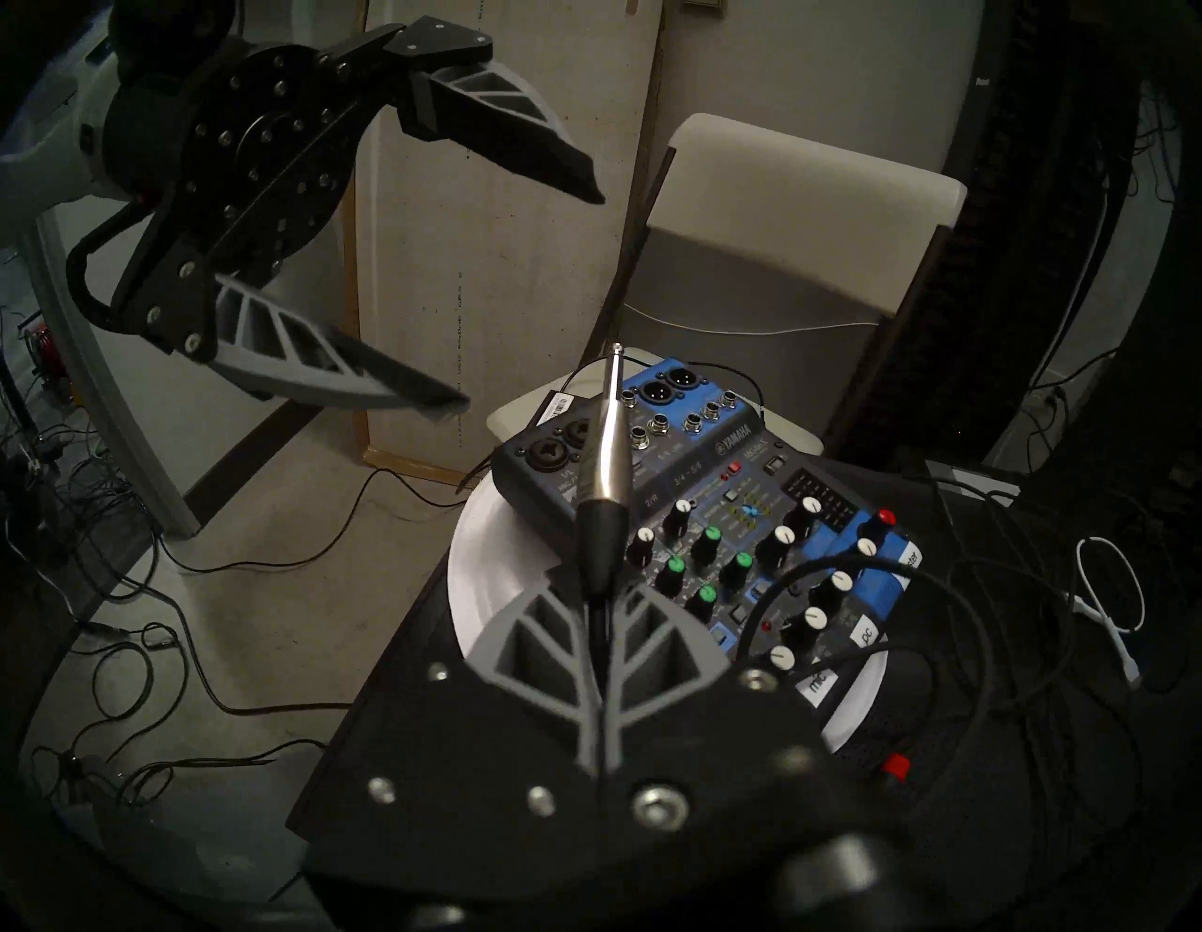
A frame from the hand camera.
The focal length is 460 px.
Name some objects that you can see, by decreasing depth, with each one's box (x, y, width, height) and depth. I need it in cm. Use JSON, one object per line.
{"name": "round white plate", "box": [447, 473, 440, 278], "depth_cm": 24.7}
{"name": "blue audio mixer", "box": [493, 359, 428, 363], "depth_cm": 23.1}

